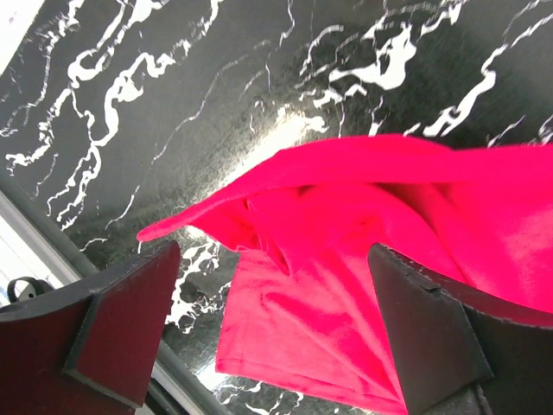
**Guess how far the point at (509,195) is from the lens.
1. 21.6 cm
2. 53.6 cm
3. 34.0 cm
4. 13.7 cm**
1

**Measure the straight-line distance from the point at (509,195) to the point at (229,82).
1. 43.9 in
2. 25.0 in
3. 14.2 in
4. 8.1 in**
4

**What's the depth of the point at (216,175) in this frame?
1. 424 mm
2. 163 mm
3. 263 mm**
3

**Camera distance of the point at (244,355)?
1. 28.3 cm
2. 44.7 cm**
1

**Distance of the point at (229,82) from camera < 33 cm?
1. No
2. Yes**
2

